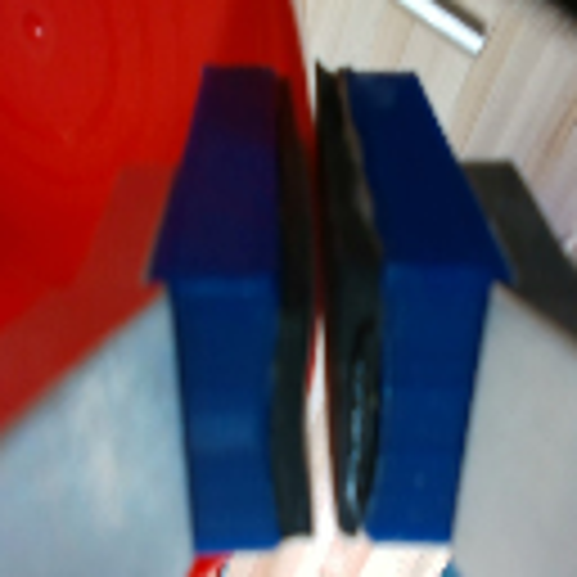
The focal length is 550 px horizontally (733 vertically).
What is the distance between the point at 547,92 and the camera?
513 millimetres

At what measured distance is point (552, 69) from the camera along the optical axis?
1.659 feet

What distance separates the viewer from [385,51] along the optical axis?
51.3cm

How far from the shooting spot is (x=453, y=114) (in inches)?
20.69

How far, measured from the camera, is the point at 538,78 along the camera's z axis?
509 mm

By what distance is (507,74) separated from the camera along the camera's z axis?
510mm
